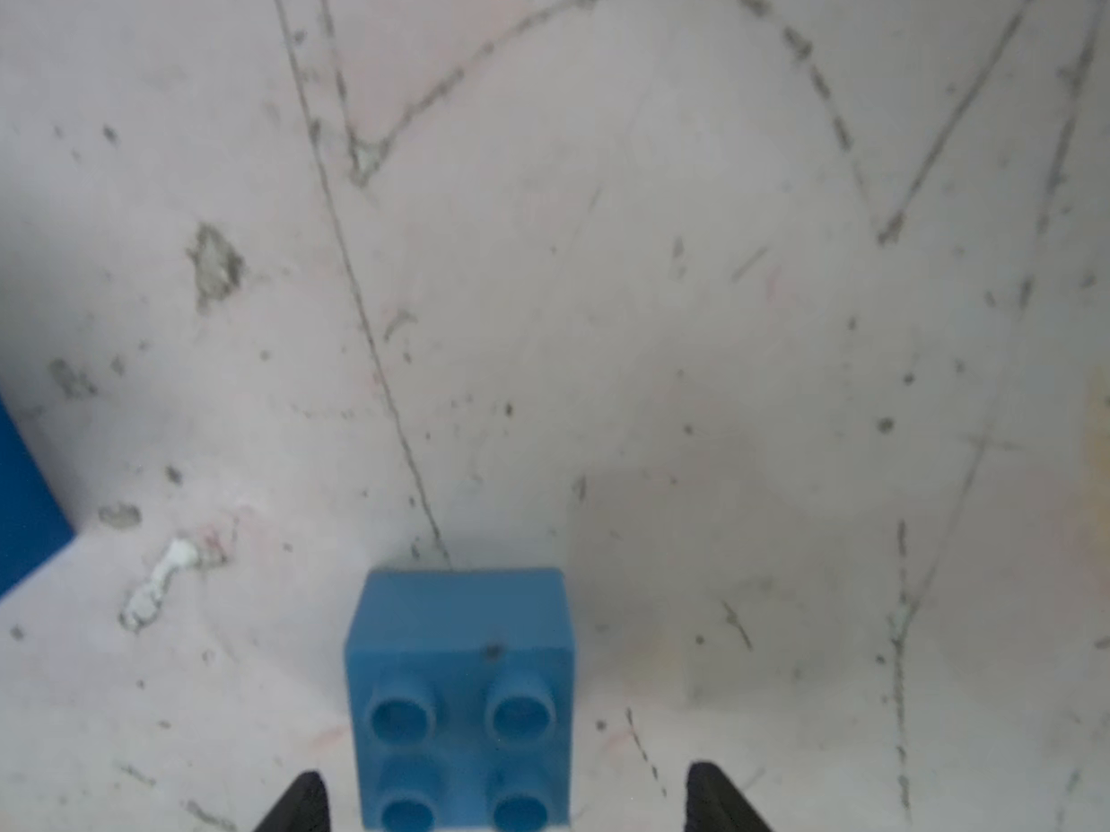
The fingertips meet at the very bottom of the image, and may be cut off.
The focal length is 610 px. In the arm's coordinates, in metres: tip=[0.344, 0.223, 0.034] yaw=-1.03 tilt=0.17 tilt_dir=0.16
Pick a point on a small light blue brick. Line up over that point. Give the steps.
Small light blue brick: pixel (460, 680)
Spot straight below the gripper: (505, 807)
Offset right in the image ~ -0.007 m
Offset up in the image ~ 0.026 m
Image right, in the arm's axes = (cos(yaw), sin(yaw)) = (cos(-1.03), sin(-1.03)) = (0.515, -0.857)
Image up, in the arm's axes = (-sin(yaw), cos(yaw)) = (0.857, 0.515)
Move = offset right * image right + offset up * image up = -0.007 * (0.515, -0.857) + 0.026 * (0.857, 0.515) = (0.019, 0.019) m
Target = tip + move = (0.344, 0.223) + (0.019, 0.019) = (0.363, 0.242) m
Length of the move = sqrt(0.019**2 + 0.019**2) = 0.027 m
Lined up already (within 0.02 m)? 0.027 >= 0.02, so no
